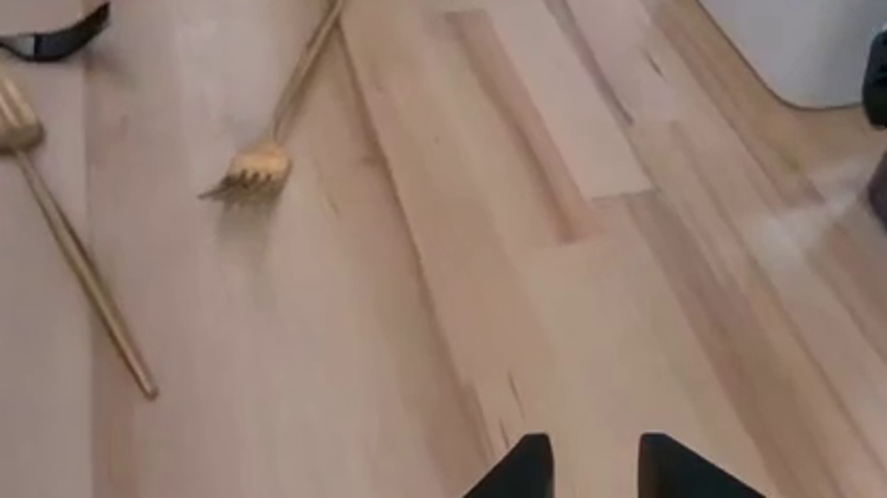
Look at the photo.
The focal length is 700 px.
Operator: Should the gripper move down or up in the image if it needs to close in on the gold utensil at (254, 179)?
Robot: up
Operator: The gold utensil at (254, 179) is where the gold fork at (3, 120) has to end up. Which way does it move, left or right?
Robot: right
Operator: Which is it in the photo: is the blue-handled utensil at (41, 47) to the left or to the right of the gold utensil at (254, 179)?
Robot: left
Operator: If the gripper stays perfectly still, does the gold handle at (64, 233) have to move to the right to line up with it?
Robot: Yes.
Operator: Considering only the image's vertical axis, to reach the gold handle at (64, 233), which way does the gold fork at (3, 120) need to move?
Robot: down
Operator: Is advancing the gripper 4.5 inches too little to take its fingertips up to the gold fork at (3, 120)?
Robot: Yes.
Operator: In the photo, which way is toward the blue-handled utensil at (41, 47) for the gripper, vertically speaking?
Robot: up
